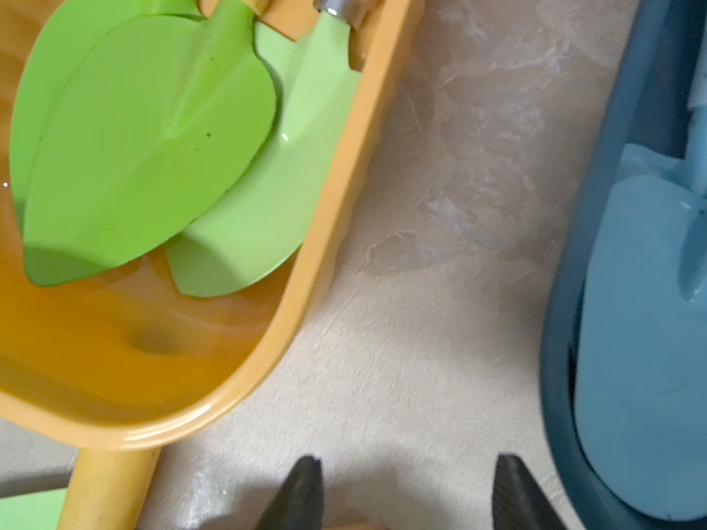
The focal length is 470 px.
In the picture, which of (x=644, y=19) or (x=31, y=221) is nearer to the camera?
(x=644, y=19)

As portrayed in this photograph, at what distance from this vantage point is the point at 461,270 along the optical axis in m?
0.168

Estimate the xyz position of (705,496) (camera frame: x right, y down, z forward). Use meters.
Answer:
(0.090, 0.055, 0.114)

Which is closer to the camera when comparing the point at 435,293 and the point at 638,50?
the point at 638,50

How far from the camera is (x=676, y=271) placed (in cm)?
13.9

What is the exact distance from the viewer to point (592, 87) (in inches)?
6.25

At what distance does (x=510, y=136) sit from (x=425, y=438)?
0.107 meters

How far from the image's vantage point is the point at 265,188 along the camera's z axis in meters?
0.174

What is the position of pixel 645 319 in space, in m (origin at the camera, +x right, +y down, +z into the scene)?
(0.091, 0.016, 0.136)

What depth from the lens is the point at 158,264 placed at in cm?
18.6

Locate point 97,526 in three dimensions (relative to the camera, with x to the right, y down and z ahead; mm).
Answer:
(-80, 77, 166)

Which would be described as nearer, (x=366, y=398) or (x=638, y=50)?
(x=638, y=50)

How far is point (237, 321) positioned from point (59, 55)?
0.385ft

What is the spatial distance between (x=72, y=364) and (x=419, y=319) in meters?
0.107

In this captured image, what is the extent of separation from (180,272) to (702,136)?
0.186 m

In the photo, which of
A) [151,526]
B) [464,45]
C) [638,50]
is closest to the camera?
[638,50]

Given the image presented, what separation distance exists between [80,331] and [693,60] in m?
0.224

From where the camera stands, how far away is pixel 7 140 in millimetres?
193

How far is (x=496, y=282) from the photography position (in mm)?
165

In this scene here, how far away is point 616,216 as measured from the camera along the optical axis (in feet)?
0.461

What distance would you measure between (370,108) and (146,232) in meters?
0.097

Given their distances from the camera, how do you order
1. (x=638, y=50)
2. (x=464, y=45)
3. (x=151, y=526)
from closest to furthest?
(x=638, y=50) → (x=464, y=45) → (x=151, y=526)

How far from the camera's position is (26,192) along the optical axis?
183 mm
